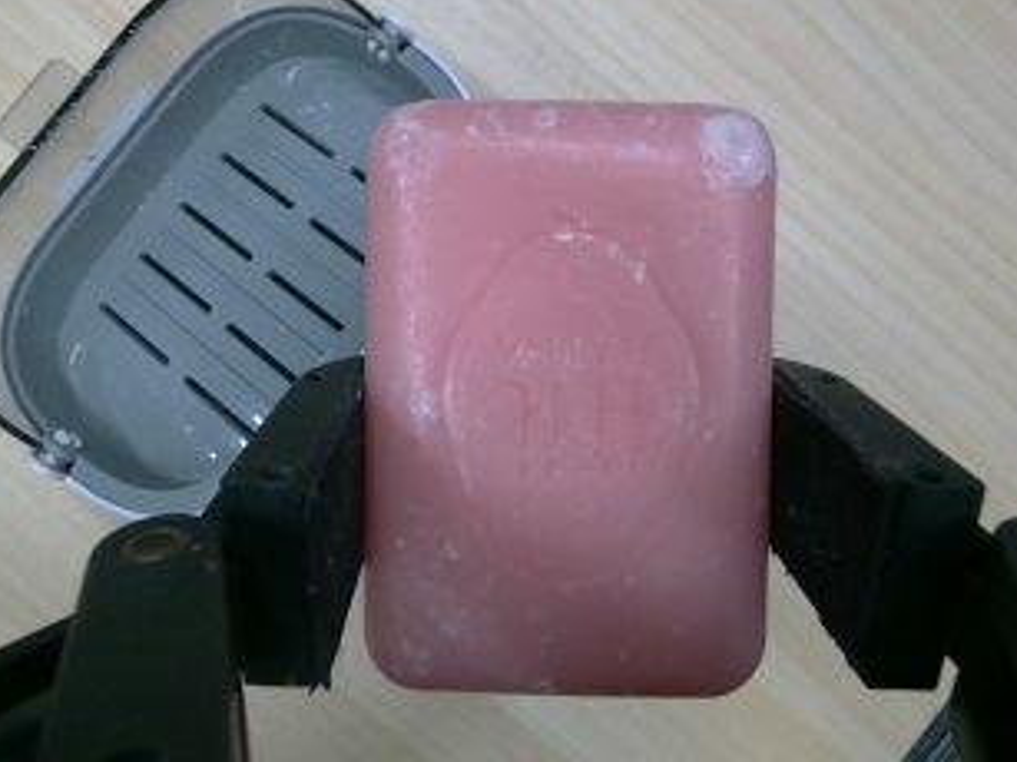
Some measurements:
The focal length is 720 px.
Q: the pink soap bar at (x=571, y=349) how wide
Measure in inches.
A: About 2 in
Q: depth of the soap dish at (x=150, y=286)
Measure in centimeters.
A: About 18 cm
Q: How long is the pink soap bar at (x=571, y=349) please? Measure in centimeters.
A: About 7 cm
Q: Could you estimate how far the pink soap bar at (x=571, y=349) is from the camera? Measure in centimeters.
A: About 9 cm
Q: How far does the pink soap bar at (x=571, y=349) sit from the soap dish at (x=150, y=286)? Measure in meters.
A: About 0.14 m
